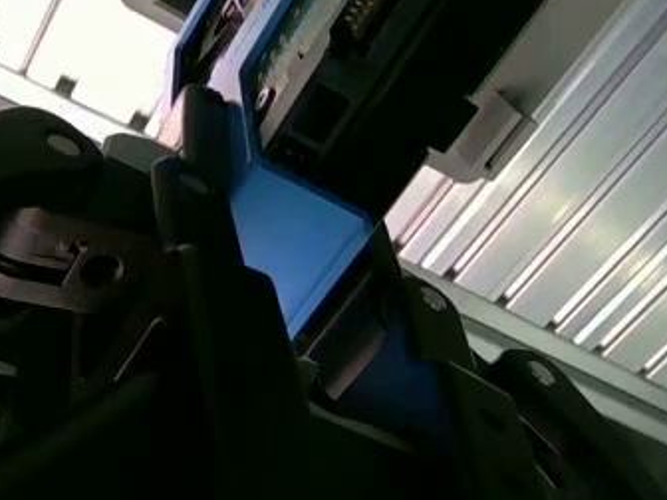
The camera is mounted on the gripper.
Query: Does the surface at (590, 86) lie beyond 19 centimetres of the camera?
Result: Yes
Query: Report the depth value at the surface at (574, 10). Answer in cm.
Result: From the viewpoint of this photo, the surface at (574, 10) is 38.3 centimetres away.
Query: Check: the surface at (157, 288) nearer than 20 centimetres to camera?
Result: Yes
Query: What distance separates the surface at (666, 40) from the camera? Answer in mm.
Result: The surface at (666, 40) is at a depth of 410 millimetres.
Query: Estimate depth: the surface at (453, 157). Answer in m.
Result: The distance between the lens and the surface at (453, 157) is 0.411 metres.
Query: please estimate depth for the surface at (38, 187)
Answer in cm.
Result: The camera is separated from the surface at (38, 187) by 9.9 centimetres.
